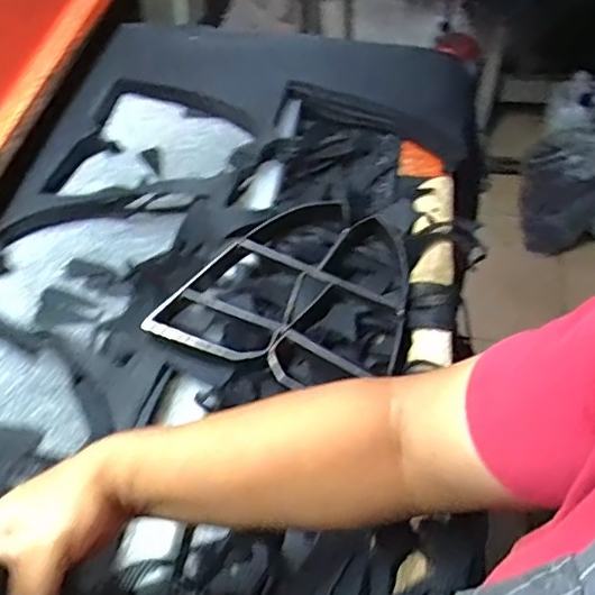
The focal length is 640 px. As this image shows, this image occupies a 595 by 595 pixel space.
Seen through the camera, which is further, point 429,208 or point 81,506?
point 429,208

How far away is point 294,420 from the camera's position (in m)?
0.407

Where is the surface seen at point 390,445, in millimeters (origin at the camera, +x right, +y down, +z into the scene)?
(58, 92, 399)

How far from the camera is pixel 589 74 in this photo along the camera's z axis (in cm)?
179.1

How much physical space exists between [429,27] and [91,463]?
2010 mm

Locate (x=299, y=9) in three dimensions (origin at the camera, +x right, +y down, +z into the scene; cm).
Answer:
(0.5, -91.5, 202.6)

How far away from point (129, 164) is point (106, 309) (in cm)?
22.2

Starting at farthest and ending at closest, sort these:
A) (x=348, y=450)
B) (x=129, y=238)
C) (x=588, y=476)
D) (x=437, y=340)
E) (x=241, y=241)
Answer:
1. (x=129, y=238)
2. (x=241, y=241)
3. (x=437, y=340)
4. (x=348, y=450)
5. (x=588, y=476)

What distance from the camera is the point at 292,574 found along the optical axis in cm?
51.7

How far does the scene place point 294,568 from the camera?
519mm

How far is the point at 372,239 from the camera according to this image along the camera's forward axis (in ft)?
2.238

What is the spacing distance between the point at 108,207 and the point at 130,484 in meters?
0.449

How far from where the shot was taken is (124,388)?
580 millimetres

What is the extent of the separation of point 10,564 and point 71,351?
0.962ft

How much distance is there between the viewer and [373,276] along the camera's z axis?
2.160 feet

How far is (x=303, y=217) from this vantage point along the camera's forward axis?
0.732 m

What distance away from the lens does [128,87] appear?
0.897 meters

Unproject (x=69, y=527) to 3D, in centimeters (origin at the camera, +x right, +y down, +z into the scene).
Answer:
(-12.6, 12.7, 35.2)

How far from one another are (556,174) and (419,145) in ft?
3.774

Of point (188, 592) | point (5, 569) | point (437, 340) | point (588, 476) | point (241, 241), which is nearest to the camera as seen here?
point (588, 476)

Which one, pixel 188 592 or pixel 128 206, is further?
pixel 128 206

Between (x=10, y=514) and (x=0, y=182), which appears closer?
(x=10, y=514)

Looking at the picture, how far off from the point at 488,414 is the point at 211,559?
311mm
